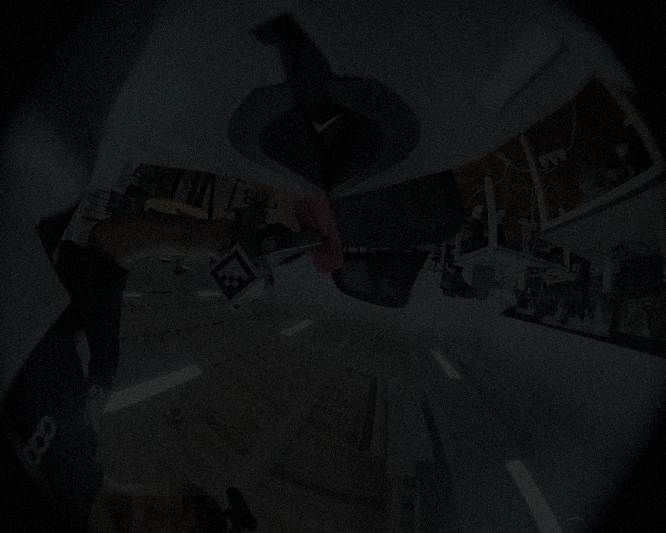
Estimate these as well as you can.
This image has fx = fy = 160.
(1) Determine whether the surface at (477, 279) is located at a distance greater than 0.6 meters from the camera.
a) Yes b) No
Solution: a
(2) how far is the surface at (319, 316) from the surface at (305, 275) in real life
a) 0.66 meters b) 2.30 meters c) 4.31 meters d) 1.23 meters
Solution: d
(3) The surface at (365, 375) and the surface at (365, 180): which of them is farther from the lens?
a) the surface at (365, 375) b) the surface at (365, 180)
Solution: a
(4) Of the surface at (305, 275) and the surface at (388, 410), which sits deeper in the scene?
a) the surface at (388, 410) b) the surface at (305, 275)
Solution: b
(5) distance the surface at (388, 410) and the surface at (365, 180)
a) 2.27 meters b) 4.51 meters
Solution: a
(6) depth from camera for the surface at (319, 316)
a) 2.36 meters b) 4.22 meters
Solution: b
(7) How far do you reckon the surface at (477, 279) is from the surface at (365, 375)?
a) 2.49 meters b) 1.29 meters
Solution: a
